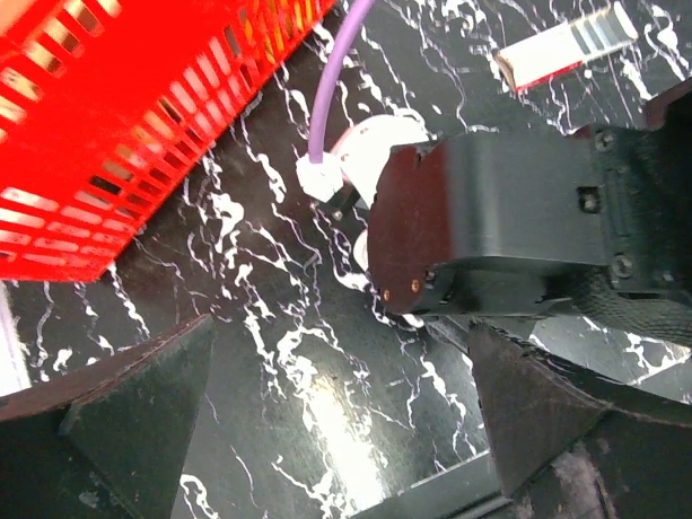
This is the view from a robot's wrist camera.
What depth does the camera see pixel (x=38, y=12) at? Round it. 8 inches
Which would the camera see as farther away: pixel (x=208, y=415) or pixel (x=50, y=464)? pixel (x=208, y=415)
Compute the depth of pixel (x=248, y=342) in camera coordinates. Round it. 16 inches
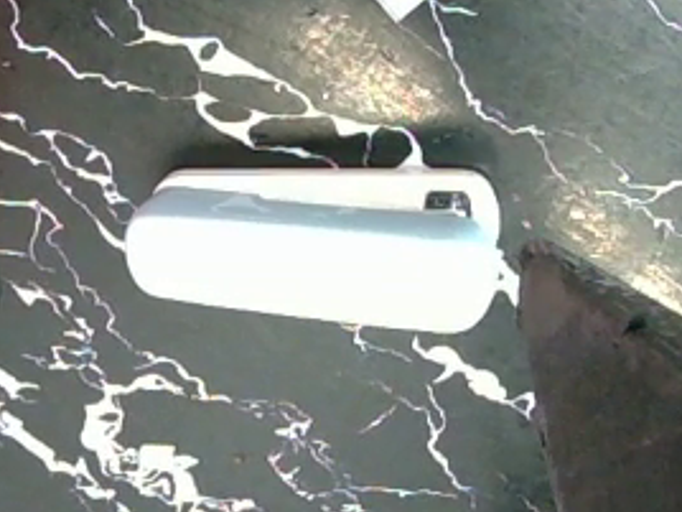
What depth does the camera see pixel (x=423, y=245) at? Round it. 10 inches
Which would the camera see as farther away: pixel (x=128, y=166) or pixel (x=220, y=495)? pixel (x=220, y=495)
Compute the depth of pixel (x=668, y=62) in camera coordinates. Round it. 11 inches
